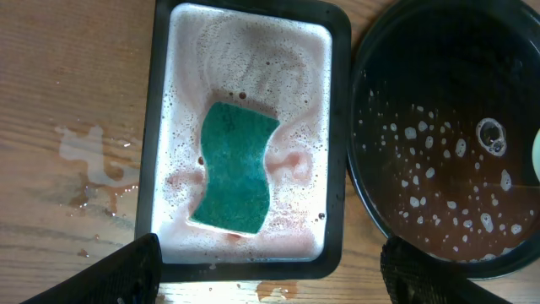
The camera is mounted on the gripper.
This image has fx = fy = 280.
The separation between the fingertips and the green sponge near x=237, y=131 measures 7in.
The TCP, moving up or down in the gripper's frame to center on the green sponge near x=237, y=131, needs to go 1in down.
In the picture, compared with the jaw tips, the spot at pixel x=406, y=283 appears lower.
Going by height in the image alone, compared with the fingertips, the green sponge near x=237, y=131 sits higher.
